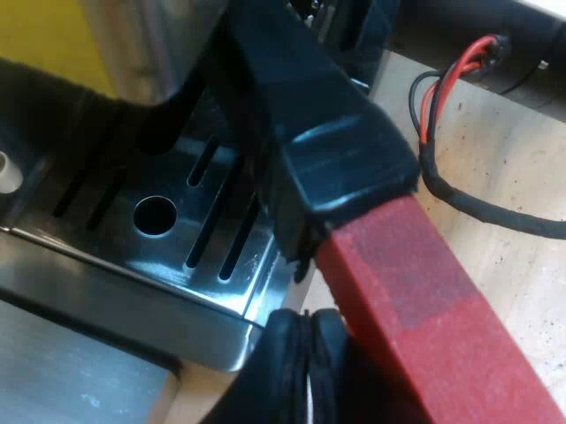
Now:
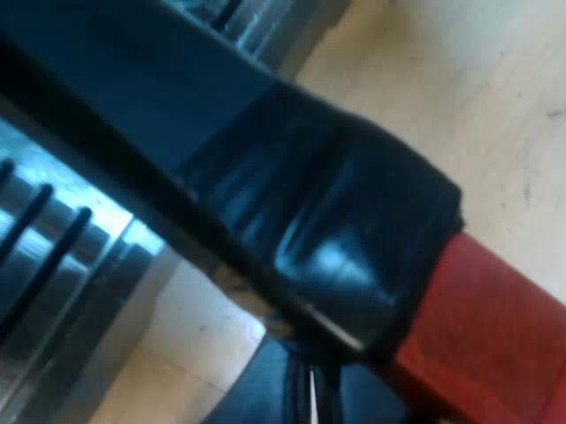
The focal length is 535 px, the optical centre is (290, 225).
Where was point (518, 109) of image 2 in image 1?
out of view
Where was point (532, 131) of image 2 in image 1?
out of view
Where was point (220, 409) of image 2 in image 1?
on the gripper
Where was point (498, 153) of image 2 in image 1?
out of view
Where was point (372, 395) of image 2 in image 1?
on the gripper
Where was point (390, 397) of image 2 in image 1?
on the gripper
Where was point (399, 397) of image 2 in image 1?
on the gripper
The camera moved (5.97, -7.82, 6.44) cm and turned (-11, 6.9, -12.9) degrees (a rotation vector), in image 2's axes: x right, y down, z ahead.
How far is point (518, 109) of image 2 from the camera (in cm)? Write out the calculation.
Match in image 1: out of view, so can't triangulate
Depth by eye ≈ 31.7 cm
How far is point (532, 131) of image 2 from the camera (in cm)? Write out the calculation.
Match in image 1: out of view, so can't triangulate
Depth by eye ≈ 31.8 cm
